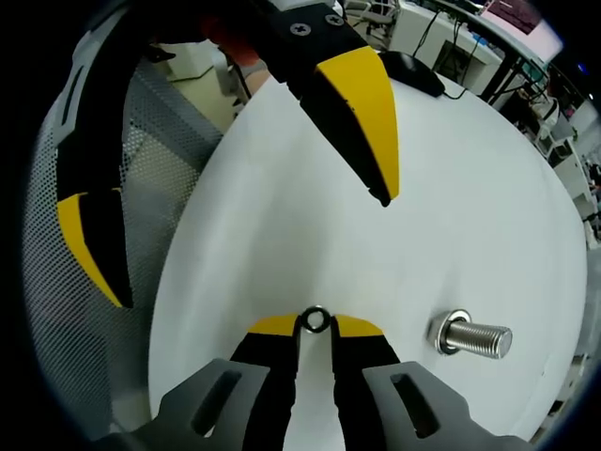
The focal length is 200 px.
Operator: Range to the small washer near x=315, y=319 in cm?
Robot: 12.0 centimeters
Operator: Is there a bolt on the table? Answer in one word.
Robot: Yes
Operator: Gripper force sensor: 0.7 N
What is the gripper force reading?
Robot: The gripper force reading is 0.7 N.
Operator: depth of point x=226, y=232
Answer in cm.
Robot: 13.8 centimeters
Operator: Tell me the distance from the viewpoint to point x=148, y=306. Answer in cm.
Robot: 12.8 centimeters
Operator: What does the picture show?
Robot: Black and yellow gripper fingers hold a small metal ring over a white table with a metal bolt on it, while another gripper reaches in from above.
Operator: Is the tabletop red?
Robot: No, the tabletop is white.
